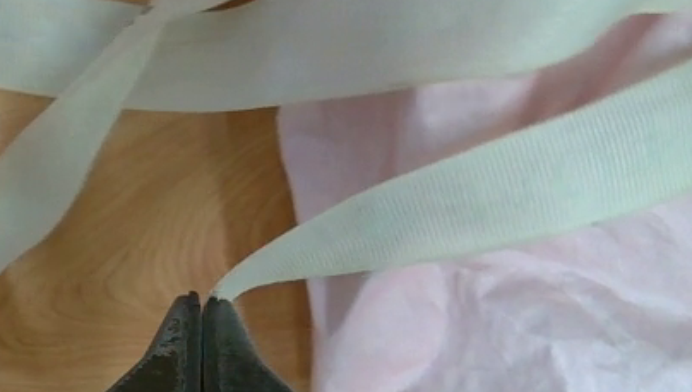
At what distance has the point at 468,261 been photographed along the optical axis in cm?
17.0

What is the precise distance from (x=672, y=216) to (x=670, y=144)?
0.025m

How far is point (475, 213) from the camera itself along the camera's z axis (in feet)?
0.487

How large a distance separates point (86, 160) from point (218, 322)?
63mm

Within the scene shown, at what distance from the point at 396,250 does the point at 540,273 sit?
0.041 m

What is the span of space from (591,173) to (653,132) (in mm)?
13

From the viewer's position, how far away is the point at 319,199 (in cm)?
16.7

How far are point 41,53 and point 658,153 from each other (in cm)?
13.1

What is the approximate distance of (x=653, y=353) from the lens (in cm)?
17.9

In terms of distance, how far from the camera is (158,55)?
167 millimetres

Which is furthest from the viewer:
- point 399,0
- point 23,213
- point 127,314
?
point 127,314

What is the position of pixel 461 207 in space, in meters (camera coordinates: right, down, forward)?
(0.021, 0.002, 0.148)

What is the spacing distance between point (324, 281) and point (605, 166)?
0.198ft

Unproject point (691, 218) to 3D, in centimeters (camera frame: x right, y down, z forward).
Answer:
(7.1, 0.5, 17.1)

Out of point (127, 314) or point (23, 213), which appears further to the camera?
point (127, 314)

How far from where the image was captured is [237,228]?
19.0cm

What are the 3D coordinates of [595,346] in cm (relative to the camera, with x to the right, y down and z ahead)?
(5.5, 3.4, 17.7)

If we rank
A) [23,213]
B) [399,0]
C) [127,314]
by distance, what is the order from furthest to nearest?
1. [127,314]
2. [23,213]
3. [399,0]

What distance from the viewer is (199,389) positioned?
0.096 m

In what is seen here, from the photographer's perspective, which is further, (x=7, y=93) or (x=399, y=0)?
(x=7, y=93)

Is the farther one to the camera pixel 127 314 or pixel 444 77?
pixel 127 314

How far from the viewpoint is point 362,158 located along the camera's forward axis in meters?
0.160

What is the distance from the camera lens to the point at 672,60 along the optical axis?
0.495 feet
